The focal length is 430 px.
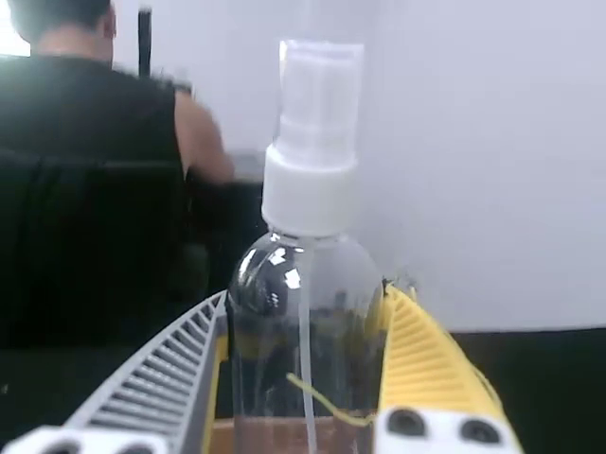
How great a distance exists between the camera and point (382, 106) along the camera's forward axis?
4.402ft

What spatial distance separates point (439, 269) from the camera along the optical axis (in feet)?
3.77

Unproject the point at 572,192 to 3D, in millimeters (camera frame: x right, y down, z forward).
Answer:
(491, -51, 758)

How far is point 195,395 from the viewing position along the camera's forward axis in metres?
0.09

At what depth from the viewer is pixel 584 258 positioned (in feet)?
2.43

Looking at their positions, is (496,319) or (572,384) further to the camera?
(496,319)

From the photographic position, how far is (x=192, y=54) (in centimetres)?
153.6

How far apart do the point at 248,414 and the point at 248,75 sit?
5.110ft

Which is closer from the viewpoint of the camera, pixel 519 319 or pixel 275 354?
pixel 275 354

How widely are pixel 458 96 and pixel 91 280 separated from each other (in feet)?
2.85

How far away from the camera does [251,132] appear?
5.307 ft

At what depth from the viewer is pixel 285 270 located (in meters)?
0.11

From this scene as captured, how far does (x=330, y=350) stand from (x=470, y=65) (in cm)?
101.9

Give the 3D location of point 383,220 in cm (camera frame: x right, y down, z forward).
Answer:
(30.0, -0.3, 143.1)

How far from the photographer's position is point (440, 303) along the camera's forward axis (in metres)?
1.14

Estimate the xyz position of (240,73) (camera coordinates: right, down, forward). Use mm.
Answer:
(-190, -536, 1556)

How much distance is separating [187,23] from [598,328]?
1.47 metres

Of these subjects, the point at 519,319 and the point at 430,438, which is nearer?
the point at 430,438

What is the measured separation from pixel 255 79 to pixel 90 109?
1.04 metres

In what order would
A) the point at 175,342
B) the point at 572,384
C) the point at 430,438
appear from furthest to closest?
the point at 572,384 → the point at 175,342 → the point at 430,438

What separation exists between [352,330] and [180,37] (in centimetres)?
161.4

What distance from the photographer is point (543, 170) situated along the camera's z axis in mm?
810

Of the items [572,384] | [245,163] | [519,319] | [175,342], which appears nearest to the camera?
[175,342]
